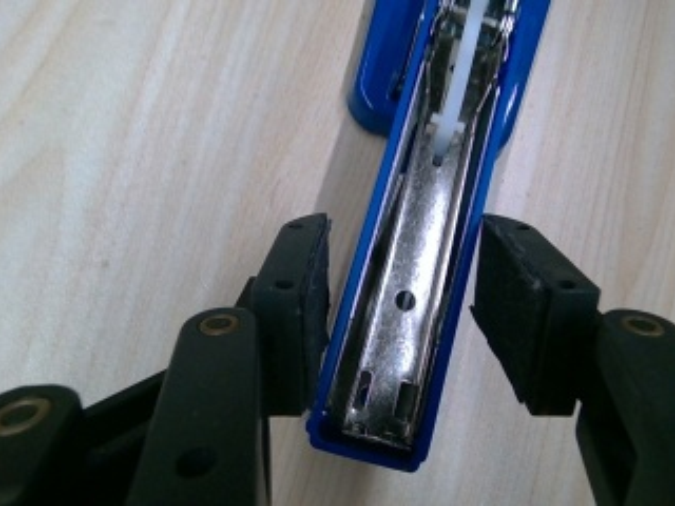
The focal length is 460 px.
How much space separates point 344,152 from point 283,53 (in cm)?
3.5

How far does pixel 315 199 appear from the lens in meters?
0.133

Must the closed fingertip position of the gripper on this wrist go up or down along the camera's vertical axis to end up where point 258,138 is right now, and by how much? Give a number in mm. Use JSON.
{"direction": "up", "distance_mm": 35}

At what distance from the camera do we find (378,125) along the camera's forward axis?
0.438 feet

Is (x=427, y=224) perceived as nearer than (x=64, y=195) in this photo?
Yes

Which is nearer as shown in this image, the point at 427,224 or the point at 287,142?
the point at 427,224

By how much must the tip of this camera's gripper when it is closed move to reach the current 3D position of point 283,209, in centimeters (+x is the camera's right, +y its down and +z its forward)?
(-3.4, -1.4, 2.1)

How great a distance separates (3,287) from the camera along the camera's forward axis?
4.83 inches

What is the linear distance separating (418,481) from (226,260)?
80mm

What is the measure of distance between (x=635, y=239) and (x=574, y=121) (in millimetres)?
43

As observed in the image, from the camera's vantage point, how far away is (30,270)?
0.406 ft

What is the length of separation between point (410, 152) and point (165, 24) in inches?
3.55

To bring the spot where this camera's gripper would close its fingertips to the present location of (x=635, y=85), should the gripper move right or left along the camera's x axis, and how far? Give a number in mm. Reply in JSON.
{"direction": "right", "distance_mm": 83}

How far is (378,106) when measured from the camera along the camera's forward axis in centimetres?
13.1

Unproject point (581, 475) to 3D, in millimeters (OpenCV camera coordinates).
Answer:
(70, 64, 126)

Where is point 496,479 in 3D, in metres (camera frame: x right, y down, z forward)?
(0.045, 0.064, 0.124)

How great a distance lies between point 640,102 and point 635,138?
1.3 cm

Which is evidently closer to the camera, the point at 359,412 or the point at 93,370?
the point at 359,412

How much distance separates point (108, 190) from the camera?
0.128 m

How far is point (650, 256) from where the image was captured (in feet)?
0.456

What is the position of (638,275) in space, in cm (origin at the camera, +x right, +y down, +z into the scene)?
(9.5, 0.7, 13.7)

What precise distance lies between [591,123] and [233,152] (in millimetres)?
115

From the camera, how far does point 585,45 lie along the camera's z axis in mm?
149

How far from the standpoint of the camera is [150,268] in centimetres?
12.6

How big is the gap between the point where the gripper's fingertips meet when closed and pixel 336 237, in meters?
0.029
